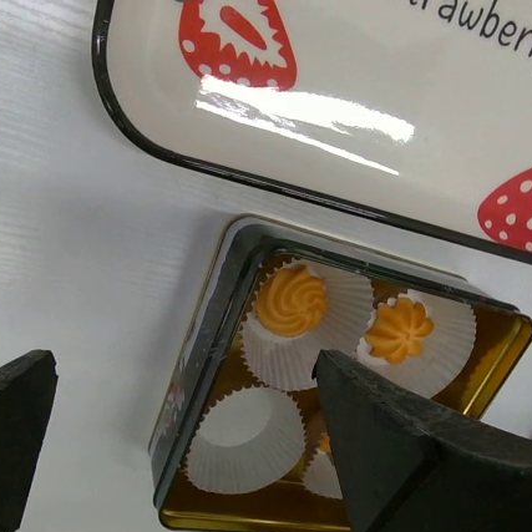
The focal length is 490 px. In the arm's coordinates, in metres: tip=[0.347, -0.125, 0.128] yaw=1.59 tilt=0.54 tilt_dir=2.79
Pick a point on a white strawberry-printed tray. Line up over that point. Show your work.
White strawberry-printed tray: at (431, 117)
Going straight down, the gripper lands at: (145, 255)
Offset right in the image ≈ 0.150 m
Offset up in the image ≈ 0.066 m
Image right, in the arm's axes = (cos(yaw), sin(yaw)) = (cos(1.59), sin(1.59)) = (-0.019, 1.000)
Image up, in the arm's axes = (-sin(yaw), cos(yaw)) = (-1.000, -0.019)
Move = offset right * image right + offset up * image up = 0.150 * (-0.019, 1.000) + 0.066 * (-1.000, -0.019) = (-0.069, 0.149) m
Target = tip + move = (0.347, -0.125) + (-0.069, 0.149) = (0.278, 0.024) m
Length of the move = sqrt((-0.069)^2 + 0.149^2) = 0.164 m
Lined up before moving (within 0.02 m)? 0.164 >= 0.02, so no
